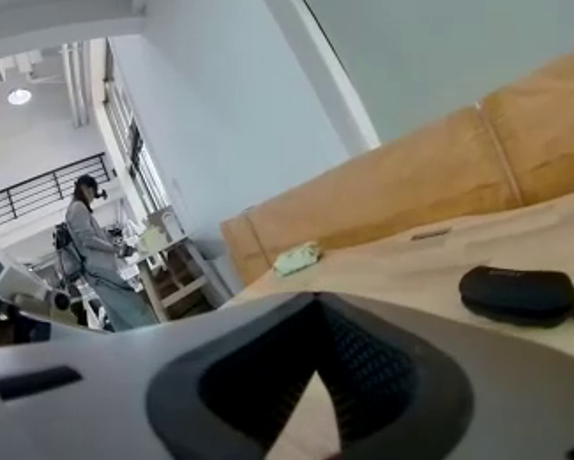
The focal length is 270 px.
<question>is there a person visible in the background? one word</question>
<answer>Yes</answer>
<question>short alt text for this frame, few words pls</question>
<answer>Tilted gripper view of a workshop</answer>
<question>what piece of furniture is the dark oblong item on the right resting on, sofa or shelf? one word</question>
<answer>Sofa</answer>
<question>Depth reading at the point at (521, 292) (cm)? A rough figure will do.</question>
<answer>26</answer>
